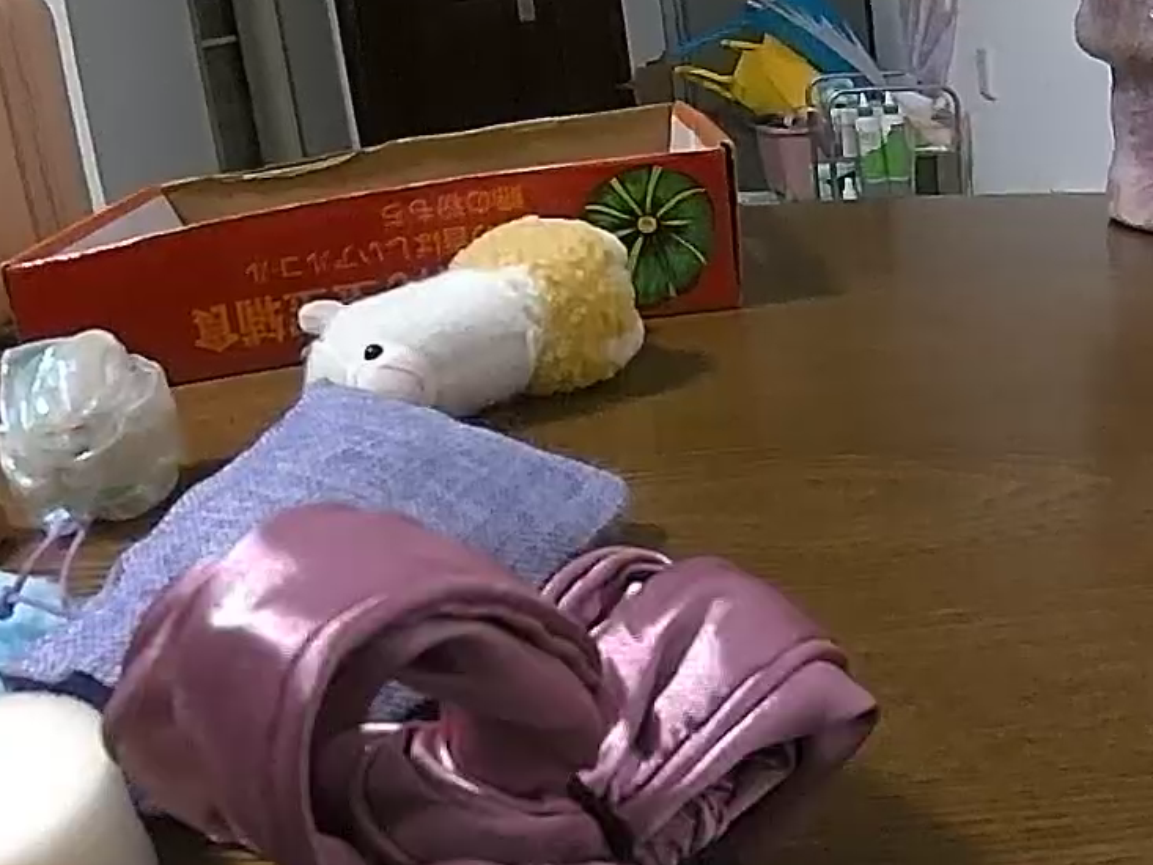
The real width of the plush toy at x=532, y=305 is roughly 5.1 centimeters.
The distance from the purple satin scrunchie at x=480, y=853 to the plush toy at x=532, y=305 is 29.6 centimeters.
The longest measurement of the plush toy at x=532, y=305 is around 11.5 centimeters.
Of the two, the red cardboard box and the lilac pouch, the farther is the red cardboard box.
